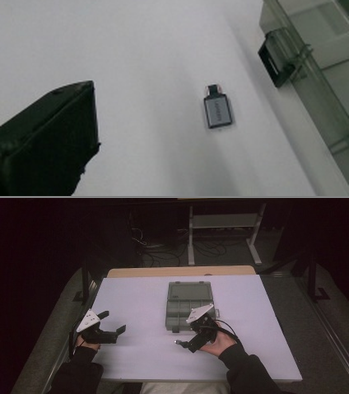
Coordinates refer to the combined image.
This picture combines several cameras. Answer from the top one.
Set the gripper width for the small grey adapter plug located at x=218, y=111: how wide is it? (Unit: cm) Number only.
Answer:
1.5
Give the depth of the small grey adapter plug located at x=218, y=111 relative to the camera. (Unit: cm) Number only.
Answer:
17.4
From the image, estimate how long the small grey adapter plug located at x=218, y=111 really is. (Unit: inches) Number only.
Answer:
1.0
